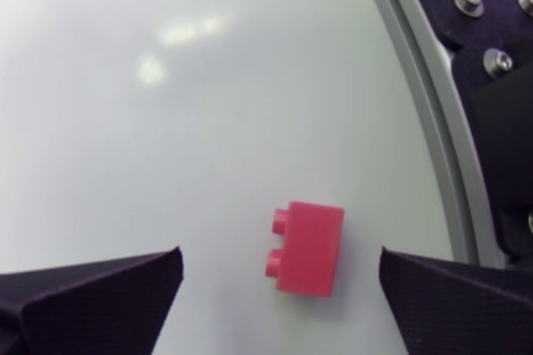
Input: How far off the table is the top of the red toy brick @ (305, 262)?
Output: About 3.2 cm
